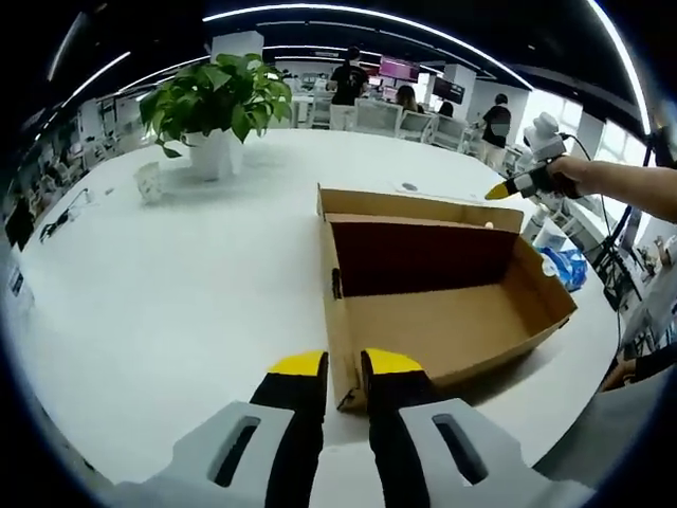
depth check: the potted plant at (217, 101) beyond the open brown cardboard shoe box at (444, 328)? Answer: Yes
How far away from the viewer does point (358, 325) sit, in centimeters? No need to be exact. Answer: Roughly 23 centimeters
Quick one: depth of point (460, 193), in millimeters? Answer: Roughly 562 millimeters
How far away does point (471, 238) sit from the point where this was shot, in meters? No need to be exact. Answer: Roughly 0.25 meters
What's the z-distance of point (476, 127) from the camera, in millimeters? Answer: Roughly 2739 millimeters
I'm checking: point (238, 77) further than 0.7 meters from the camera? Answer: No
